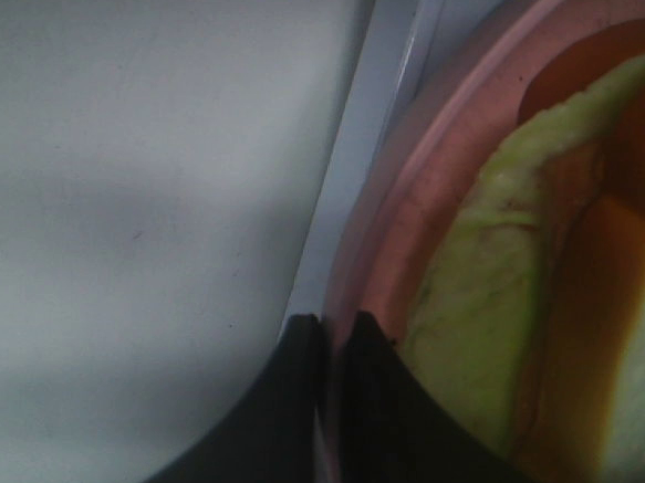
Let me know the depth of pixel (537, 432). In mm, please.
132 millimeters.
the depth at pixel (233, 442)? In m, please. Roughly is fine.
0.07 meters.
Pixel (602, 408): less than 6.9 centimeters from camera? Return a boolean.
False
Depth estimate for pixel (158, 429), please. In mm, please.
218 millimeters.
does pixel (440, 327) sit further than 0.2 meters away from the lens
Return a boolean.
False
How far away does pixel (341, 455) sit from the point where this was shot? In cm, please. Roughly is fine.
11 centimeters.
